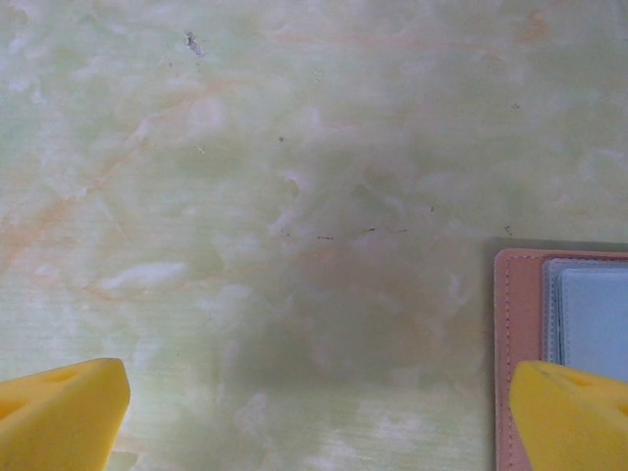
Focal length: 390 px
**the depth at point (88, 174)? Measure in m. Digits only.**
0.141

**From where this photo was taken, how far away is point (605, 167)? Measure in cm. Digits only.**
14.4

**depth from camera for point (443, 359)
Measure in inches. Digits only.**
5.3

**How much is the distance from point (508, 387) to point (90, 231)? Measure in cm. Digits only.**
15.8

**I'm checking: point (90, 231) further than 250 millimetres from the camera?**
No.

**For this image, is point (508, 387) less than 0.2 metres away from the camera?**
Yes.

